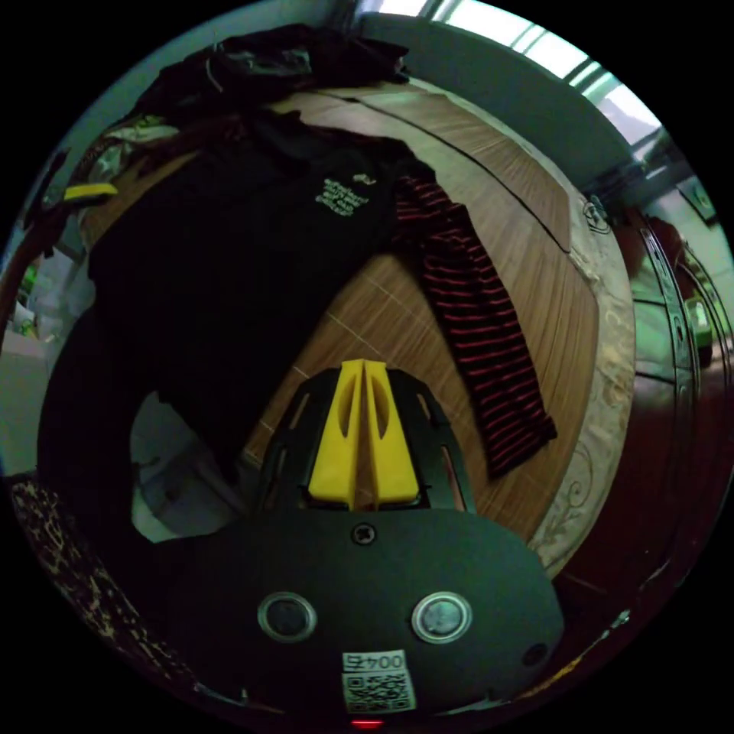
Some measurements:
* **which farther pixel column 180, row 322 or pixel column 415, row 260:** pixel column 415, row 260
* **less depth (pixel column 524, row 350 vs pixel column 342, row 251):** pixel column 342, row 251
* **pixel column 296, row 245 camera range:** 27.3 centimetres
